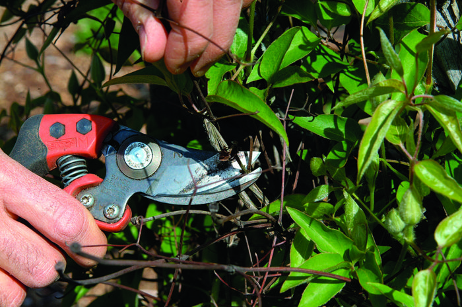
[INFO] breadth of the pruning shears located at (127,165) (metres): 0.062
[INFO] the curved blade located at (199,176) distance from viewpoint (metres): 0.336
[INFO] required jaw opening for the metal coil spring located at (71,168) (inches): 0.7
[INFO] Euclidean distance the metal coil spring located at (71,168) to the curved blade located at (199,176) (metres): 0.078
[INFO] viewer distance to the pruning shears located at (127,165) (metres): 0.343
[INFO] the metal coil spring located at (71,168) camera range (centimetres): 34.0
